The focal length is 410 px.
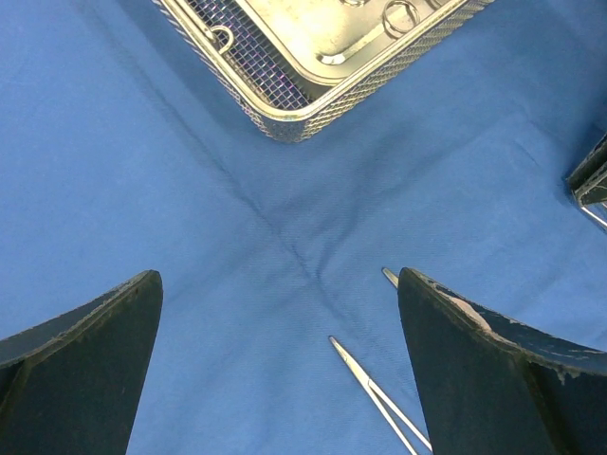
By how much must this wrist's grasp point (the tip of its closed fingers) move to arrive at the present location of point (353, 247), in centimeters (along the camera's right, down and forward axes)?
(4.3, -0.5, 13.3)

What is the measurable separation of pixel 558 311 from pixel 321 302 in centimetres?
15.7

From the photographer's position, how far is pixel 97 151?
0.290m

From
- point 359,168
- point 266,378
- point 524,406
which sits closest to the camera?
point 524,406

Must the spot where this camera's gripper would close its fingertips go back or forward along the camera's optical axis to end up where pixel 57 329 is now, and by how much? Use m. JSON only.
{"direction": "back", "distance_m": 0.061}

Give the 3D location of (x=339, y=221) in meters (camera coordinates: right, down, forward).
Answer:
(0.024, -0.004, 0.285)

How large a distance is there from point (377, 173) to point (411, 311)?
16.8 cm

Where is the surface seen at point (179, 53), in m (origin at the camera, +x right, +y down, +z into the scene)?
(-0.093, -0.130, 0.301)

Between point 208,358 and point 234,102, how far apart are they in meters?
0.181

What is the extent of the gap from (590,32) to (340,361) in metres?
0.296

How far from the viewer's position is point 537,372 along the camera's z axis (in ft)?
0.229

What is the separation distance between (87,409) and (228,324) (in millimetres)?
187

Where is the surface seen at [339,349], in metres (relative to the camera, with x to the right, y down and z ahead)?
(0.023, 0.080, 0.272)

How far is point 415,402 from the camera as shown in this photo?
10.58 inches

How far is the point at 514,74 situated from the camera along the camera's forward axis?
30.0 cm

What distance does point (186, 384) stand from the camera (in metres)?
0.268

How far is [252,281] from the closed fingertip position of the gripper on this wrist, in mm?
133

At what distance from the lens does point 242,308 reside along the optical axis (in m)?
0.276

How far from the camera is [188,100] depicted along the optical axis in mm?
296

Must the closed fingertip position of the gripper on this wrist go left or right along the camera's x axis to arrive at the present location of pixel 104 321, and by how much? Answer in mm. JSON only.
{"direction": "left", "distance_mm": 39}

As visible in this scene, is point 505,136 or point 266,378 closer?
point 266,378

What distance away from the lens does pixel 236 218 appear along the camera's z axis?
0.284m

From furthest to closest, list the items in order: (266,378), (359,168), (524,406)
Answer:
1. (359,168)
2. (266,378)
3. (524,406)

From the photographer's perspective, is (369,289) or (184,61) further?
(184,61)

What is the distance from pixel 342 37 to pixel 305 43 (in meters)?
0.027

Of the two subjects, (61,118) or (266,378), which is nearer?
(266,378)

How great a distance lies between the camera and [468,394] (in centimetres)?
9.5
